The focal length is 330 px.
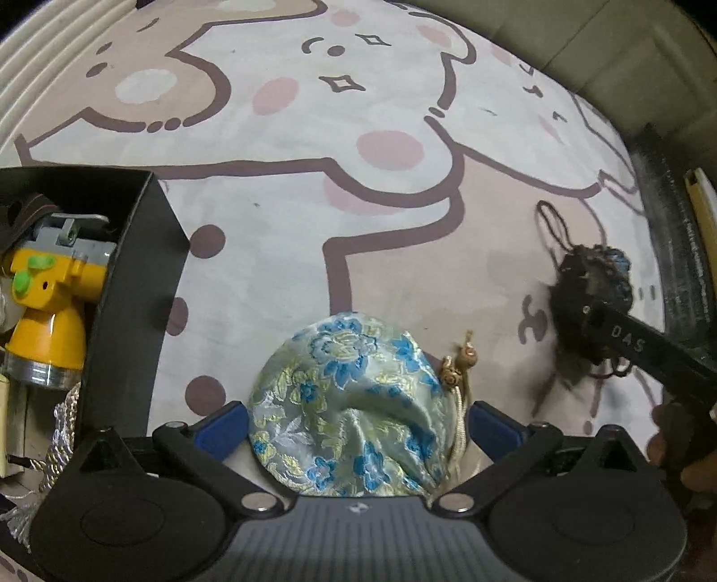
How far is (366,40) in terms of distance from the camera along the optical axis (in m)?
0.24

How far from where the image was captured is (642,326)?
127 mm

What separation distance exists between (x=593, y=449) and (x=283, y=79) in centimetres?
28.7

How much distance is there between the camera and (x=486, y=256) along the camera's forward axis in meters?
0.21

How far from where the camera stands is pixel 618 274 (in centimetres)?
17.6

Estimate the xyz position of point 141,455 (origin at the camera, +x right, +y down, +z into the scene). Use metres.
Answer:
(-0.065, 0.039, 0.079)

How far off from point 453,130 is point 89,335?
0.29m

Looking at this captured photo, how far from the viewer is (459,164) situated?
0.22 m

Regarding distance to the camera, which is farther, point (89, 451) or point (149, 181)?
point (149, 181)

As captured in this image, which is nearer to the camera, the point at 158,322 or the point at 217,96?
the point at 158,322

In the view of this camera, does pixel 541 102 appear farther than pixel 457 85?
Yes

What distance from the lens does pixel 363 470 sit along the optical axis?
0.12m

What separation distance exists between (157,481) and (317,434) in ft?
0.26

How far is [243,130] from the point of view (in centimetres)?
18.4

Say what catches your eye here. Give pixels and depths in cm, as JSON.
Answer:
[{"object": "blue-floral brocade drawstring pouch", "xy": [354, 403], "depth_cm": 13.4}]

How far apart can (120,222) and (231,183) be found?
0.08 meters

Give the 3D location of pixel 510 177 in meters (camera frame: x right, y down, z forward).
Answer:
(0.127, -0.124, 0.237)

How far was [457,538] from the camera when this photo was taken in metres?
0.05
